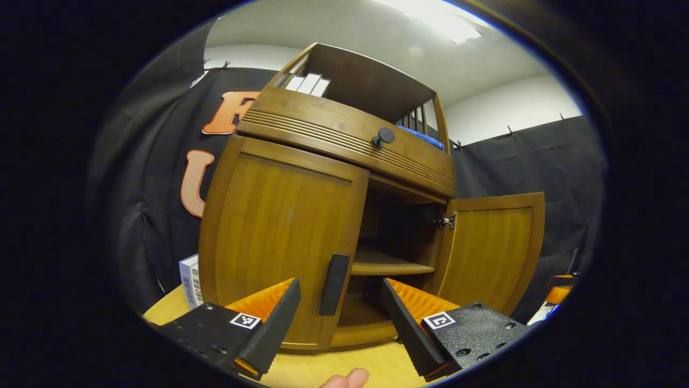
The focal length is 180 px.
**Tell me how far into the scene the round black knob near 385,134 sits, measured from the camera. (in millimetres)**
313 millimetres.

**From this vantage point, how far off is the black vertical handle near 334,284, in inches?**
About 10.6 inches from the camera.

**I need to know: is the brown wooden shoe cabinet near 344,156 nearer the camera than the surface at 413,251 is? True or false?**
True

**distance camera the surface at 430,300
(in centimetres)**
It's 9.1 centimetres away.

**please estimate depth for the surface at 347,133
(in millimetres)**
Around 321 millimetres.

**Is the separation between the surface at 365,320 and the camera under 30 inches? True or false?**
True

